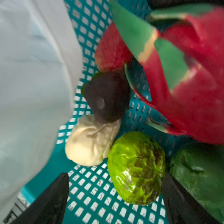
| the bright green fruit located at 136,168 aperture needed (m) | 0.068 |
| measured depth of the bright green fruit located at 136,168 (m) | 0.134 |
